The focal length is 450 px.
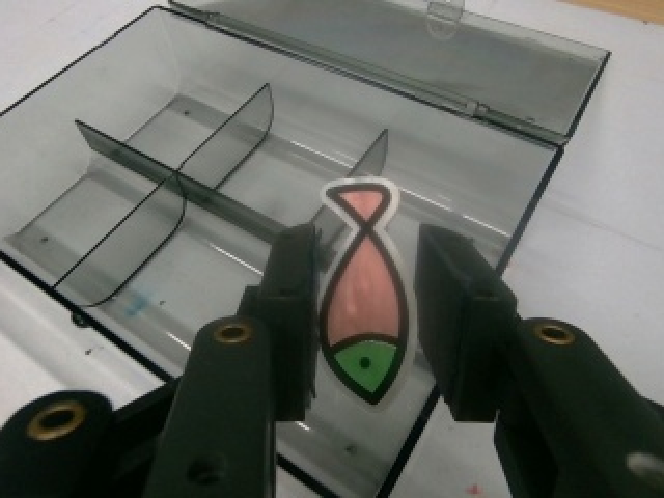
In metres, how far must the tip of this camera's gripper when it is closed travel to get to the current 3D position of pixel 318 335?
0.026

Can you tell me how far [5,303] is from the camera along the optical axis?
174mm

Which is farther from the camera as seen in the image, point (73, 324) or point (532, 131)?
point (73, 324)

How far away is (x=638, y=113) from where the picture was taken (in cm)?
21.1

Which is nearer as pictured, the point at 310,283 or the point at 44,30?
the point at 310,283

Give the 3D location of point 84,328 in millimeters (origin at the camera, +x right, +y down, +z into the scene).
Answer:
(-92, 30, 166)

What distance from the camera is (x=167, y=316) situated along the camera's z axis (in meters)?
0.166

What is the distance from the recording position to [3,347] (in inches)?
6.46

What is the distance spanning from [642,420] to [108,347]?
0.161 metres

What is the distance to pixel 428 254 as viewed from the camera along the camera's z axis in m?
0.094

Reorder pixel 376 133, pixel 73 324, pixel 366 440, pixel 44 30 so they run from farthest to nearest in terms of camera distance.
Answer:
1. pixel 44 30
2. pixel 376 133
3. pixel 73 324
4. pixel 366 440

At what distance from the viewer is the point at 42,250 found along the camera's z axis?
0.186m

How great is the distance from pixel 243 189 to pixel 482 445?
5.18 inches

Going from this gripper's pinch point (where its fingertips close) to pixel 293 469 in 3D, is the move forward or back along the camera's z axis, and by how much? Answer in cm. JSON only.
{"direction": "forward", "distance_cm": 2.4}

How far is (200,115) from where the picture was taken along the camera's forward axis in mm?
224

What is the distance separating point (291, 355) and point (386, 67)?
0.651 ft

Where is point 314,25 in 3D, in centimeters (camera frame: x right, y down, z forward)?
(-1.0, -12.9, 26.0)

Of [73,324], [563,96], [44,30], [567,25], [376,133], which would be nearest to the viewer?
[73,324]

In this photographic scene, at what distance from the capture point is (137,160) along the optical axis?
183 millimetres

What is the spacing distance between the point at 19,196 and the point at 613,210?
0.243 m

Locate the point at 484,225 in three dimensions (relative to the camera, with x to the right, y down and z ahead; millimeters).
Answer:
(60, -9, 177)

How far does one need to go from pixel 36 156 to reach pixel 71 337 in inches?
3.02

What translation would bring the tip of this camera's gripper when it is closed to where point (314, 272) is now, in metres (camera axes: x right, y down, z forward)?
(-0.012, -0.002, -0.021)

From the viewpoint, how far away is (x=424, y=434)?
0.140 meters

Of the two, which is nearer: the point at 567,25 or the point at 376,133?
the point at 376,133

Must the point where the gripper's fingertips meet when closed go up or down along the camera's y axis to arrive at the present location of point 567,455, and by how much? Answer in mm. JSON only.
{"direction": "down", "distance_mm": 17}

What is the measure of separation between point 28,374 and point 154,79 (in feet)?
0.463
